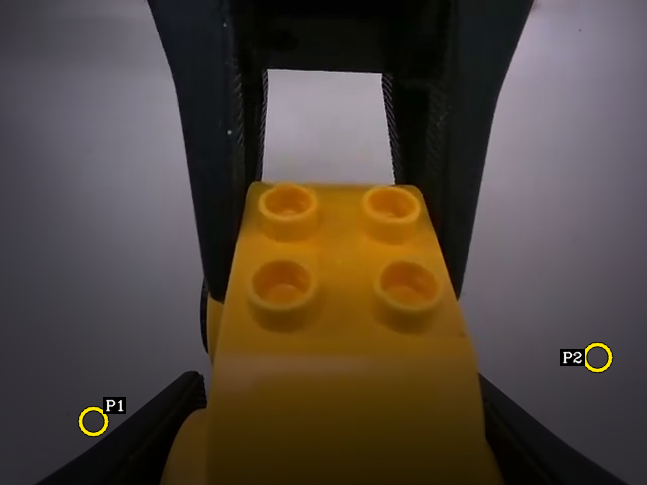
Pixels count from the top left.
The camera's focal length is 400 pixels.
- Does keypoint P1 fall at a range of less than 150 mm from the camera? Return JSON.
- {"answer": true}
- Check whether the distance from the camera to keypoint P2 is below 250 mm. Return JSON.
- {"answer": true}
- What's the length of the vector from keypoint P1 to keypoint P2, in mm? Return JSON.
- {"answer_mm": 140}
